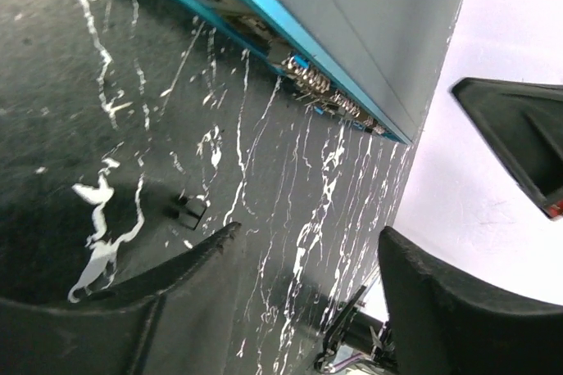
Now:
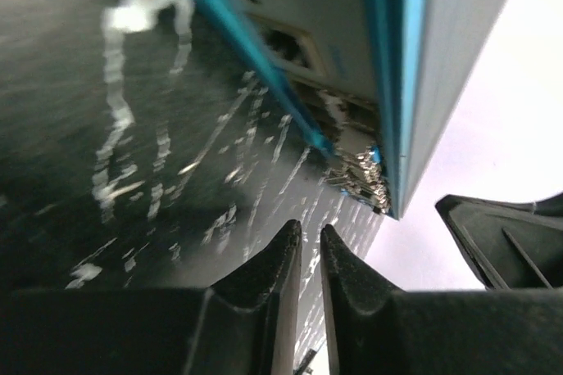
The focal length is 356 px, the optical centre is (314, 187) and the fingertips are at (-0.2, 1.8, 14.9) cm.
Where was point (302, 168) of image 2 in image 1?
[280, 96]
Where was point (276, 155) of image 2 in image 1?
[245, 84]
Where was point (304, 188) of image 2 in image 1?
[287, 114]
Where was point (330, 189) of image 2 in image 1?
[317, 115]
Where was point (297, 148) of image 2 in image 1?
[267, 78]
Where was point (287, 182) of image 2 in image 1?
[266, 108]
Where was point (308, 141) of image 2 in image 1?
[273, 70]
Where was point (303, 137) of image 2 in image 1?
[268, 68]
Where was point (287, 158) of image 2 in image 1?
[258, 86]
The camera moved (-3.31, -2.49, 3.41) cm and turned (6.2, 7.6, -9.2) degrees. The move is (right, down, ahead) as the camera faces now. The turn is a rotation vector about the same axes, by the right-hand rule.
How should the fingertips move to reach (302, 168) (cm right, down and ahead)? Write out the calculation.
Match in image 1: (280, 96)
Lens distortion: small
Without the rotation = (280, 96) rotated by (-6.2, -7.6, 9.2) degrees = (245, 127)
Shift in x = 245 - 302 = -57 px
Pixels from centre = 245 - 314 = -69 px
Depth = (focal length × move right - pixels from centre × move ahead) / shift = (356 × (-3.31) - (-69) × 3.41) / (-57) = (-1178.36 - (-235.29)) / (-57) = -943.07 / (-57) = 16.5 cm
Right of the camera = (x - centre x) × depth / focal length = (302 - 314) × 16.5 / 356 = -0.6 cm
Down from the camera = (y - centre y) × depth / focal length = (168 - 187) × 16.5 / 356 = -0.9 cm
Offset = (right, down, depth) - fingertips = (-0.6, -0.9, 16.5) - (-0.2, 1.8, 14.9) = (-0.4, -2.7, 1.6) cm
Between the fingers? no
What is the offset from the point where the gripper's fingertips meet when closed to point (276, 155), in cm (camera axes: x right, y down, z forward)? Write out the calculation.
Match in image 1: (245, 84)
Lens distortion: small
Without the rotation = (245, 84) rotated by (-6.2, -7.6, 9.2) degrees = (212, 109)
Shift in x = 212 - 276 = -64 px
Pixels from centre = 212 - 314 = -102 px
Depth = (focal length × move right - pixels from centre × move ahead) / shift = (356 × (-3.31) - (-102) × 3.41) / (-64) = (-1178.36 - (-347.82)) / (-64) = -830.54 / (-64) = 13.0 cm
Right of the camera = (x - centre x) × depth / focal length = (276 - 314) × 13.0 / 356 = -1.4 cm
Down from the camera = (y - centre y) × depth / focal length = (155 - 187) × 13.0 / 356 = -1.2 cm
Offset = (right, down, depth) - fingertips = (-1.4, -1.2, 13.0) - (-0.2, 1.8, 14.9) = (-1.2, -3.0, -1.9) cm
Between the fingers? no
